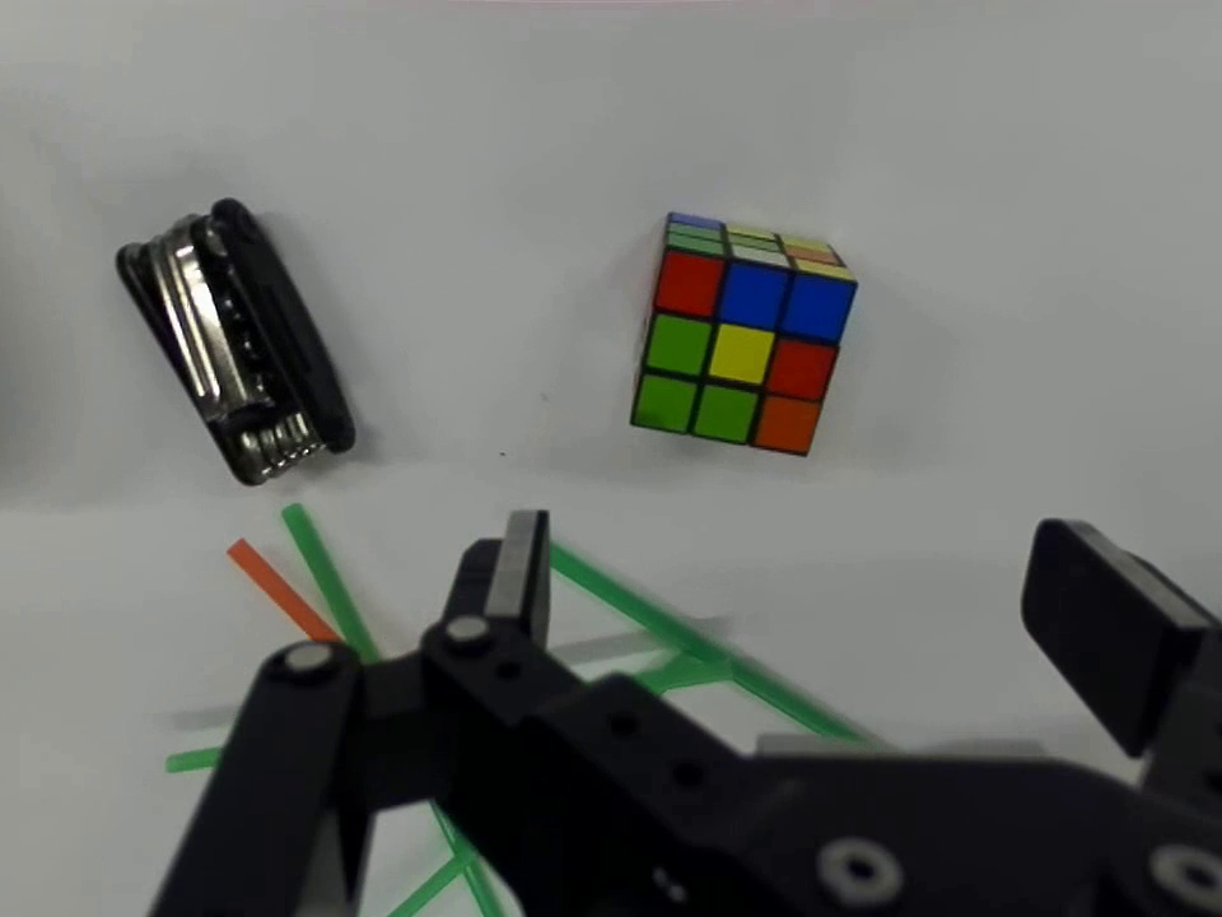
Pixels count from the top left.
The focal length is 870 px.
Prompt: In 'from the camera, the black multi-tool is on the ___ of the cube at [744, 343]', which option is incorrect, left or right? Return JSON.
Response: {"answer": "right"}

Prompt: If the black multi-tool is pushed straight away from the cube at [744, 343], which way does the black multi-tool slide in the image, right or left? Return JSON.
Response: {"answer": "left"}

